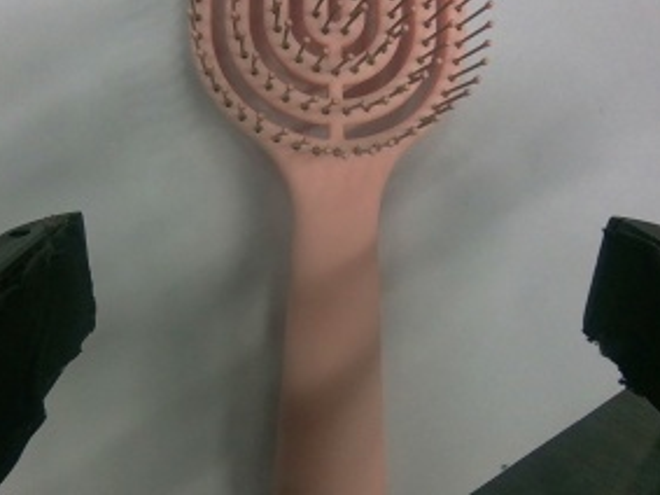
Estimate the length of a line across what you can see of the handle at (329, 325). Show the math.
Real span ≈ 2.2 cm
Edges: (285, 325), (378, 325)
Apparent span = 378 - 285 = 93 px
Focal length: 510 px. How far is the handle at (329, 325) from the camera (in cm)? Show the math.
Depth = focal length · real span / apparent span = 510 · 2.2 / 93 = 12.1 cm
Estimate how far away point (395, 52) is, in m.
0.12
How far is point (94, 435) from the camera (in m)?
0.14
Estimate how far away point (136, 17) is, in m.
0.13
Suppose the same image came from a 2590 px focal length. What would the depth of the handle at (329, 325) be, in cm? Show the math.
Depth = focal length · real span / apparent span = 2590 · 2.2 / 93 = 61.3 cm
